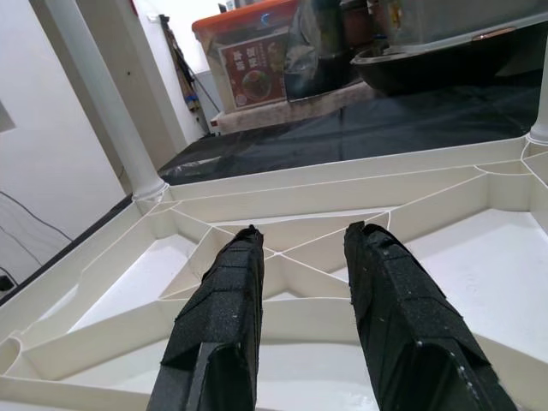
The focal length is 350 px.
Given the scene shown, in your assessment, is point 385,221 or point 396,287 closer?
point 396,287

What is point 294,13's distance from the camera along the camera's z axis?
41.27 inches

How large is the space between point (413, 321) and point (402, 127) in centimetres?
61.0

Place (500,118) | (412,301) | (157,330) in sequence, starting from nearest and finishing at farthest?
(412,301), (157,330), (500,118)

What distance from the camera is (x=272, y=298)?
280 mm

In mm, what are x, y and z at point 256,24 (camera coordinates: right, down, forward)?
(-63, -535, 1064)

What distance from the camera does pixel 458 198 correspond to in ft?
1.010

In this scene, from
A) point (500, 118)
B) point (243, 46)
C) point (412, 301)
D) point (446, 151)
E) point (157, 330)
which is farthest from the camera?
point (243, 46)

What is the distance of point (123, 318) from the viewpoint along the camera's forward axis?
10.19 inches

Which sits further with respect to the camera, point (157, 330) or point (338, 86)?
point (338, 86)

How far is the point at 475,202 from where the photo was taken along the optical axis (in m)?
0.313

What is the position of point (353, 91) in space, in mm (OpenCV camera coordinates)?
(237, -345, 1103)

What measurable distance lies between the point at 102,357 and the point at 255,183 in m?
0.265

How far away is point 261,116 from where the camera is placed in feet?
3.789

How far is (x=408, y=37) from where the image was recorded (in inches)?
30.73

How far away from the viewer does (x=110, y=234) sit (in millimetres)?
444

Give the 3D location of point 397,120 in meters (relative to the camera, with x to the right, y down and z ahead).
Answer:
(0.225, -0.151, 0.658)

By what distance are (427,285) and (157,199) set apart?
46.2 cm

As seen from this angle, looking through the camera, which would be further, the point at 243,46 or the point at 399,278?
the point at 243,46

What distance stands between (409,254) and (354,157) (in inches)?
19.13

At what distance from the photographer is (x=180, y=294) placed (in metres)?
0.262

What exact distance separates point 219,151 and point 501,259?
23.99 inches

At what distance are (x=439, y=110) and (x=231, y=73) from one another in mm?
710
